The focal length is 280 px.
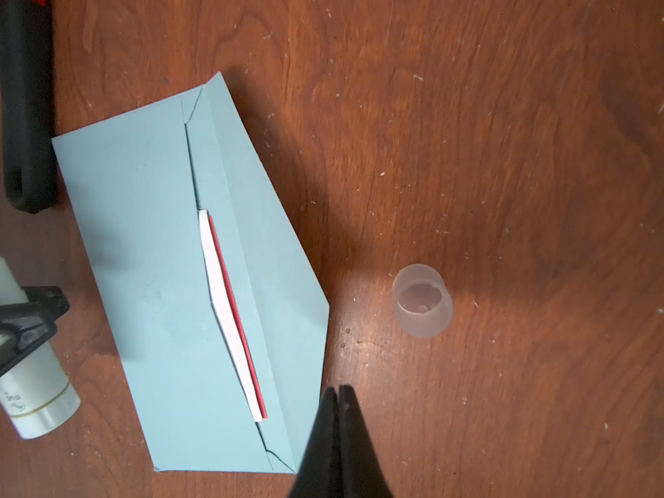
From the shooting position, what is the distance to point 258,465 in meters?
0.188

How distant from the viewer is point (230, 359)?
176mm

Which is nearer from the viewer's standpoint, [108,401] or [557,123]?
[557,123]

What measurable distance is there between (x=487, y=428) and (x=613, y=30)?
0.588 feet

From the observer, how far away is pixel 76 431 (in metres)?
0.222

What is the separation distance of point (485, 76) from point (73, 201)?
245 mm

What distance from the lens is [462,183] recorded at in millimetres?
130

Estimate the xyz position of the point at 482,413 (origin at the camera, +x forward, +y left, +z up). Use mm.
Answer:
(149, -80, -82)

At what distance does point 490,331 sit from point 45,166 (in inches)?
10.68

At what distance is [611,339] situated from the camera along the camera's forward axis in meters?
0.129

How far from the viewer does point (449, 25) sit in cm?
12.0

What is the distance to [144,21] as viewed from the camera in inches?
5.92

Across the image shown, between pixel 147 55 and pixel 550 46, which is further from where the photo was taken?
pixel 147 55

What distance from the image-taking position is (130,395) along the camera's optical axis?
0.664ft

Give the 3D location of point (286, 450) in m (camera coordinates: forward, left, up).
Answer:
(0.180, 0.028, -0.119)

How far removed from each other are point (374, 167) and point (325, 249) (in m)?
0.047

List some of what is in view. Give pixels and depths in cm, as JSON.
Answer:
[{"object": "envelope", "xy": [144, 280], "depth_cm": 18.0}, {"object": "table", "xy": [560, 172], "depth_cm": 12.1}, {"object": "glue stick", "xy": [31, 389], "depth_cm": 15.0}, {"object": "letter", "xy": [229, 318], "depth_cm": 17.1}]

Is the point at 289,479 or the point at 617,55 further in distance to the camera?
the point at 289,479
